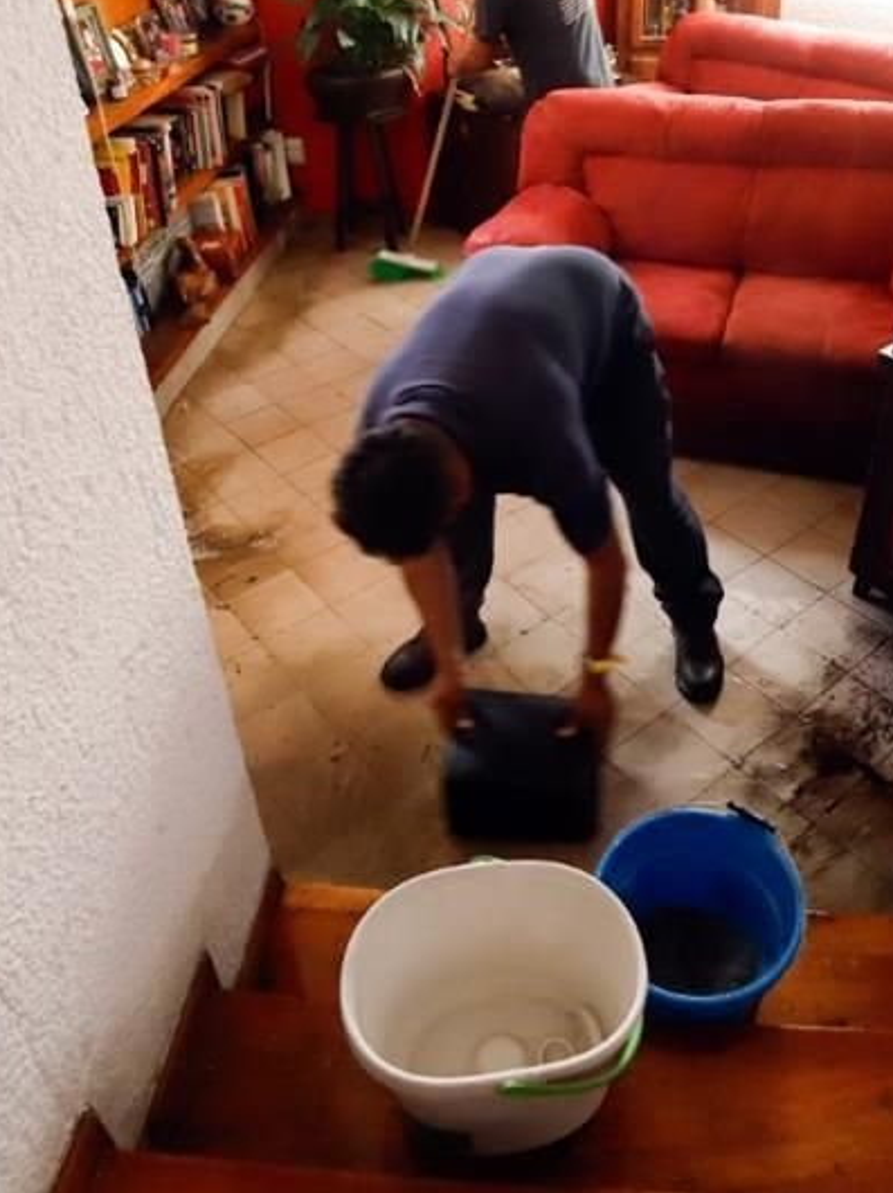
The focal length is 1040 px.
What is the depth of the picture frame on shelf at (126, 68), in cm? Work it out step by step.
Endpoints: (117, 29), (123, 99)
True size ≈ 19.8 cm
Apparent size = √((123 − 117)² + (99 − 29)²) = 70 px
Distance = focal length × true size ÷ apparent size = 1040 × 19.8 ÷ 70 = 294.2 cm
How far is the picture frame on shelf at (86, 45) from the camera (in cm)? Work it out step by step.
Endpoints: (69, 0), (96, 104)
True size ≈ 28.8 cm
Apparent size = √((96 − 69)² + (104 − 0)²) = 107 px
Distance = focal length × true size ÷ apparent size = 1040 × 28.8 ÷ 107 = 279.9 cm
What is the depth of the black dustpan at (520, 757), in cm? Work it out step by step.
Endpoints: (441, 769), (602, 768)
True size ≈ 28.0 cm
Apparent size = √((602 − 441)² + (769 − 768)²) = 161 px
Distance = focal length × true size ÷ apparent size = 1040 × 28.0 ÷ 161 = 180.9 cm
